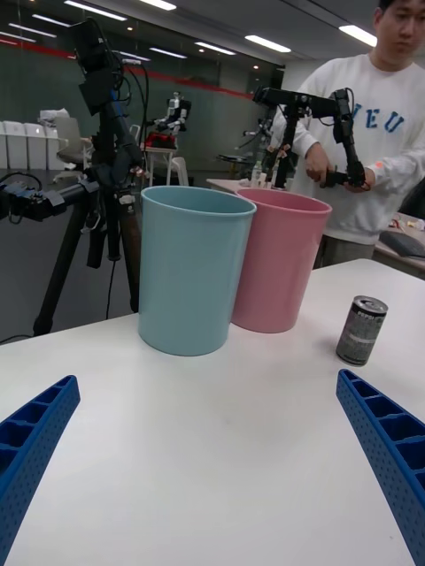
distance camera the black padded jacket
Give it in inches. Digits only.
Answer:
Black padded jacket not visible
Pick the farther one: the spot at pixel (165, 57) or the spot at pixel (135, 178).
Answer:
spot at pixel (165, 57)
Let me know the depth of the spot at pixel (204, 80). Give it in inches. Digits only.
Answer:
196.5
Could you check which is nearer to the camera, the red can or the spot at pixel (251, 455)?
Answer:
Not visible
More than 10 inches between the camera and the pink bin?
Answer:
Yep
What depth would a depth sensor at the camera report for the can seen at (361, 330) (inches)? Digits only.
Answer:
20.0
